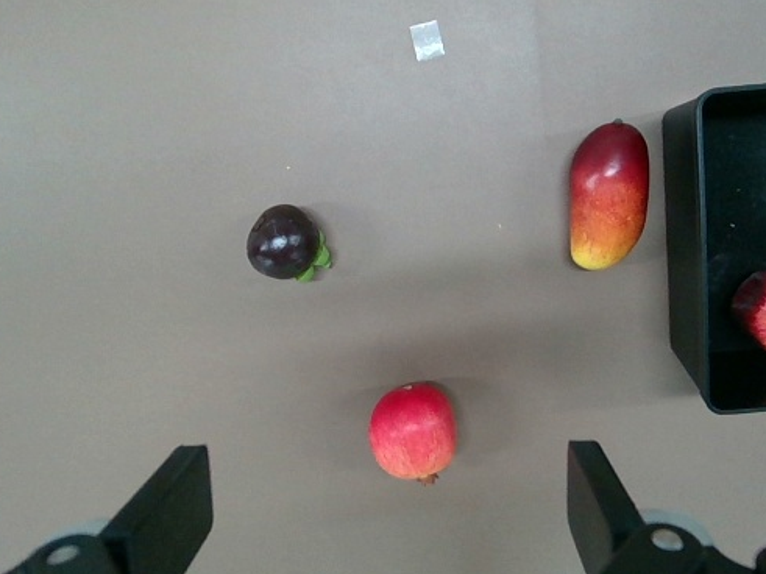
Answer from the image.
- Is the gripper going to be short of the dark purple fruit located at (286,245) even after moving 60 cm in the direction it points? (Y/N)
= N
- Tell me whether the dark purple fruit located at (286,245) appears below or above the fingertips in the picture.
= above
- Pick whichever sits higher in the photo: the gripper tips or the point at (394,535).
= the gripper tips
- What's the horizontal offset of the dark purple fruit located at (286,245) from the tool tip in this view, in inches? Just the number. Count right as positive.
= -4.2
